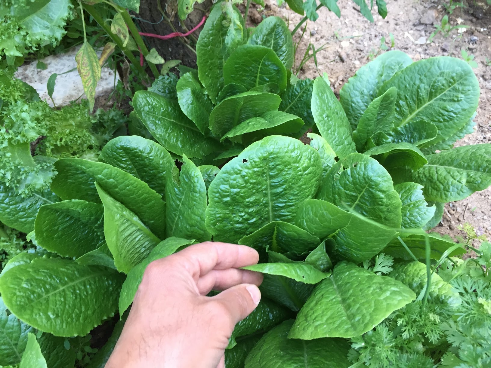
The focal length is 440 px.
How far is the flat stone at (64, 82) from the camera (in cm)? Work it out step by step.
Opposite edges: (14, 74), (115, 81)
Physical size ~ 13.6 cm
Size in pixels = sqrt((115 - 14)**2 + (81 - 74)**2) = 101 px
Distance from the camera = focal length * physical size / size in pixels = 440 * 13.6 / 101 = 59.2 cm
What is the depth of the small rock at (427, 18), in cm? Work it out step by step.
Opposite edges: (420, 15), (437, 15)
Physical size ~ 2.7 cm
Size in pixels = 437 - 420 = 17 px
Distance from the camera = focal length * physical size / size in pixels = 440 * 2.7 / 17 = 69.9 cm
